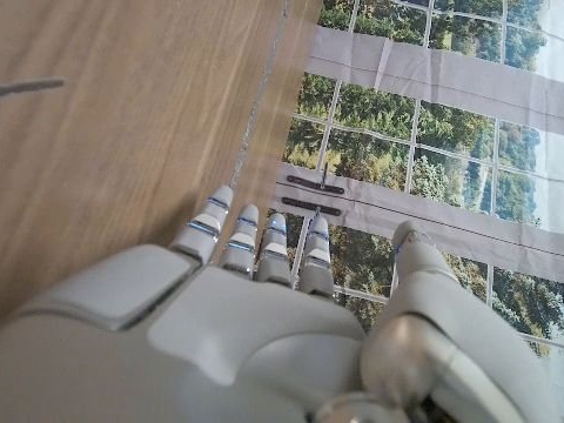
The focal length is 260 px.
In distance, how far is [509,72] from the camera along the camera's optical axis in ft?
1.982

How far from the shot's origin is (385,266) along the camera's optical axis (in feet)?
1.653

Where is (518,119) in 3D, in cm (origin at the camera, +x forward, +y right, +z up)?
(57.1, 58.0, 21.0)

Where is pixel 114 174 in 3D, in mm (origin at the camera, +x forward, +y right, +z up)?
(125, -71, 14)

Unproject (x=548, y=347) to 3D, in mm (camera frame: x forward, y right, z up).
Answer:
(444, 531, -251)

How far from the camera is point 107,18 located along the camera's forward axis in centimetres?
10.6

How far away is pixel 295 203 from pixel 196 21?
1.342ft

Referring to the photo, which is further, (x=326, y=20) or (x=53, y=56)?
(x=326, y=20)

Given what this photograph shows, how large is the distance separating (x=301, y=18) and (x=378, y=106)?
25.9cm

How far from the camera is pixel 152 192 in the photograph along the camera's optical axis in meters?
0.154

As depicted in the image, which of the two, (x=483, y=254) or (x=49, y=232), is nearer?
(x=49, y=232)

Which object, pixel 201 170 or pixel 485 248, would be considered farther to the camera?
pixel 485 248

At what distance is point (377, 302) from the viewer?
489 millimetres

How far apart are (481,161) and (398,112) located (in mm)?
219

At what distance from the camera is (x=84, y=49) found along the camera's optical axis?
10.0cm

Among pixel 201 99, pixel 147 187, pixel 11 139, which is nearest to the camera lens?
pixel 11 139

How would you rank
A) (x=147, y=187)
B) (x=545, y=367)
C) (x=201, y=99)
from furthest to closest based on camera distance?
(x=545, y=367) → (x=201, y=99) → (x=147, y=187)

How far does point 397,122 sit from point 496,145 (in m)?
0.241

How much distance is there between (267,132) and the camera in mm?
386

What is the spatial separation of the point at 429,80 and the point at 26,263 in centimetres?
75.7

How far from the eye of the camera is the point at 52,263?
4.16 inches

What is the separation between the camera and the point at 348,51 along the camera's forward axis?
0.660 metres
